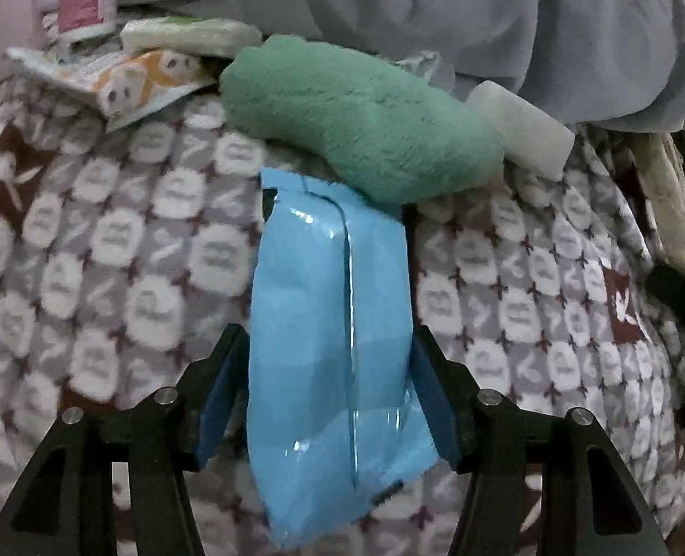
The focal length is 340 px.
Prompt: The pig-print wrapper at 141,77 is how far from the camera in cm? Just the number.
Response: 11.5

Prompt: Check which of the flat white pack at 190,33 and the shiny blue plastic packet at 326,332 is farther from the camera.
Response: flat white pack

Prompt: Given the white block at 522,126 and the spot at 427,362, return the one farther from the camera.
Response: white block at 522,126

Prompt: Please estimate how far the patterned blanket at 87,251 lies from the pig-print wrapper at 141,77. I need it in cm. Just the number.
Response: 8.5

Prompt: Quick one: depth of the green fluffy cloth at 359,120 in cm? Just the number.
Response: 11.8

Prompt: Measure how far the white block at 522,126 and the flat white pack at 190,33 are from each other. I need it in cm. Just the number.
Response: 18.0

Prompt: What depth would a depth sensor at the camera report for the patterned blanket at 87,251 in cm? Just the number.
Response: 11.6

